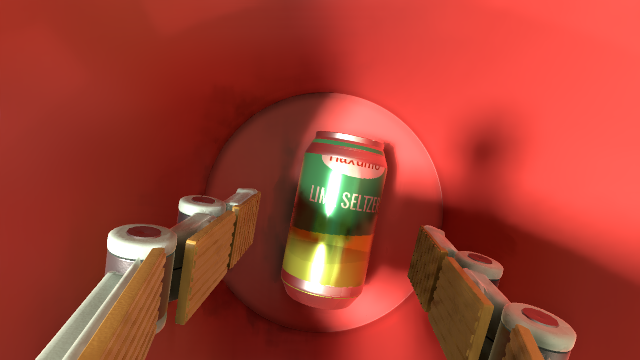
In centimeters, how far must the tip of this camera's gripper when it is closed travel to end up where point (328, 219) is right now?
5.2

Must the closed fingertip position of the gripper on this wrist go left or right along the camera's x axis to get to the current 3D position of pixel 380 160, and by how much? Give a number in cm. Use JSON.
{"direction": "right", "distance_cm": 3.5}

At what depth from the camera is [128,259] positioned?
0.376ft

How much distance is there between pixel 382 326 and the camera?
307 millimetres

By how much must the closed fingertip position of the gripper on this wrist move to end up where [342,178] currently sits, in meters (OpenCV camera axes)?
(0.008, -0.036, 0.050)

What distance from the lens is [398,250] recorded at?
31.9cm

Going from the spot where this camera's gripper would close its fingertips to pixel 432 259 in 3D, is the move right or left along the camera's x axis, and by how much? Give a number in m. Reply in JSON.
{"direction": "right", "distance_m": 0.048}

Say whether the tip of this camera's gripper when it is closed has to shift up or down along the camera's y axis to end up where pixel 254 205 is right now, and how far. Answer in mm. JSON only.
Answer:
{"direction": "up", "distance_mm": 21}

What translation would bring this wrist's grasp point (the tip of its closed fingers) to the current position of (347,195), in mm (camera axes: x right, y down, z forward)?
(11, -25, 50)

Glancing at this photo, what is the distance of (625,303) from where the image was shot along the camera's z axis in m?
0.165

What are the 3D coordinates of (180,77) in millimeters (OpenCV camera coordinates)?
(-66, -49, 175)

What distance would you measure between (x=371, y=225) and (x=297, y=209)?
0.176 feet

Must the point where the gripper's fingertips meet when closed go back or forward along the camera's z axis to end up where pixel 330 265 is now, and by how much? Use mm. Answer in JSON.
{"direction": "forward", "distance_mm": 51}

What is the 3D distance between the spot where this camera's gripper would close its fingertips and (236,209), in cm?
5.6

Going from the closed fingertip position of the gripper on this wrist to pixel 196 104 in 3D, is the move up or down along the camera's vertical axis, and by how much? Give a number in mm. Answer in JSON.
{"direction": "up", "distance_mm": 78}

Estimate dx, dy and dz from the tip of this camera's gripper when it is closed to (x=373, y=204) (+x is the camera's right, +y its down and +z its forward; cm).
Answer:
(3.0, -1.8, 6.2)

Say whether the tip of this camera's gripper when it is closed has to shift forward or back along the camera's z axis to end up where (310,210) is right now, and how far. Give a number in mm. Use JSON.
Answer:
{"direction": "forward", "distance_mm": 56}

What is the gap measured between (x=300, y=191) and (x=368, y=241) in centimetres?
6.0

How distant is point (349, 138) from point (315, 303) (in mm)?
115

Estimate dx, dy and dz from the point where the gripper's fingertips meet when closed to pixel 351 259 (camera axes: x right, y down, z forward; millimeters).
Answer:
(14, 19, 56)
